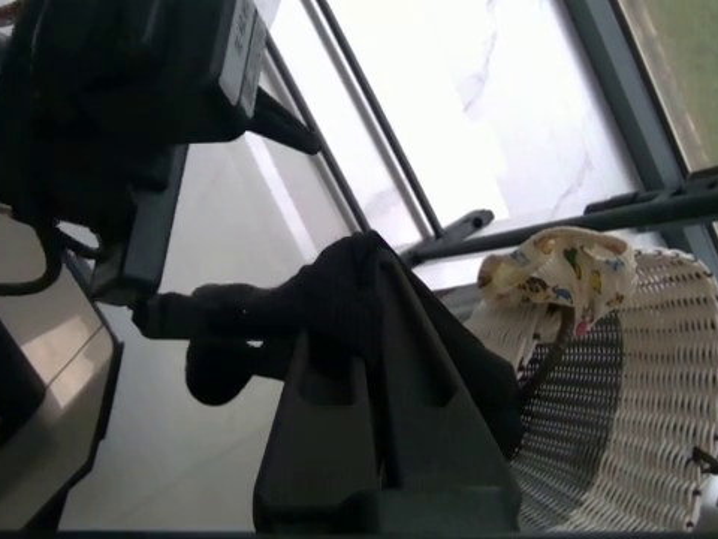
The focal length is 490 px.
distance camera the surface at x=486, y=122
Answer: About 1122 millimetres from the camera.
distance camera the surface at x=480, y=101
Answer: About 1119 millimetres from the camera.
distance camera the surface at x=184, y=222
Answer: About 837 millimetres from the camera.
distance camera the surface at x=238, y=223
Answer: About 879 millimetres from the camera.
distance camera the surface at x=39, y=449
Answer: About 537 millimetres from the camera.
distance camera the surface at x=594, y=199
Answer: About 1243 millimetres from the camera.
